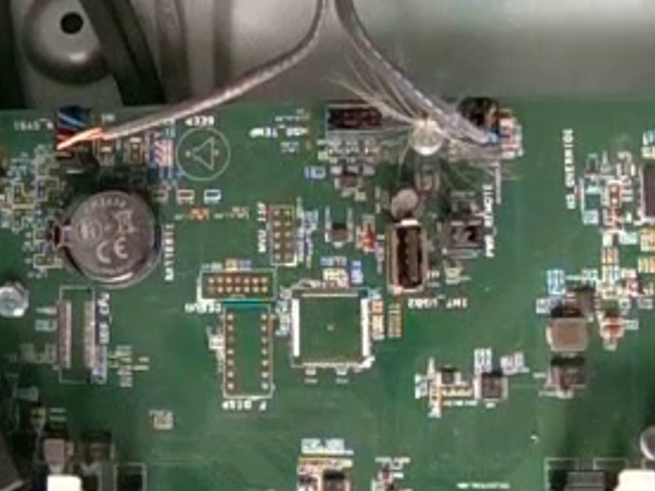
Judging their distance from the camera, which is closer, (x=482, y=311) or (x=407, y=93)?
(x=407, y=93)

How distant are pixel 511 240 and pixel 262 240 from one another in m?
0.055

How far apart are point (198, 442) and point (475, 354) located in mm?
64

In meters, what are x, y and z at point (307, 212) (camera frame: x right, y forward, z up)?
(-0.005, 0.212, 0.008)

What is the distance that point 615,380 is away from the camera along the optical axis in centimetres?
21.1

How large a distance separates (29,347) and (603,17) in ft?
0.513

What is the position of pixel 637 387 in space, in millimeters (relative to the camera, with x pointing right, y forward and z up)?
(66, 211, -30)

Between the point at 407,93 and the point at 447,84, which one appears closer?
the point at 407,93

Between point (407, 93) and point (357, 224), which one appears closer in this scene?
point (407, 93)

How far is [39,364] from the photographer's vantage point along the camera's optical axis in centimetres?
21.0

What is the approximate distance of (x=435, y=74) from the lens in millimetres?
228

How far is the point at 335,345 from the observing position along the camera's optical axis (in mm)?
211

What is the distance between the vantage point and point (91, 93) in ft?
0.753

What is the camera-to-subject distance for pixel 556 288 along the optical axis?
212mm

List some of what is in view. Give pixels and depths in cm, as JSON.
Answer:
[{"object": "green board", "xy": [459, 328], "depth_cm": 21.1}]

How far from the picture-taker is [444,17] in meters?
0.230

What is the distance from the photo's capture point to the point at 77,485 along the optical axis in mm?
192

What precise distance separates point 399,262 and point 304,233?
0.95 inches
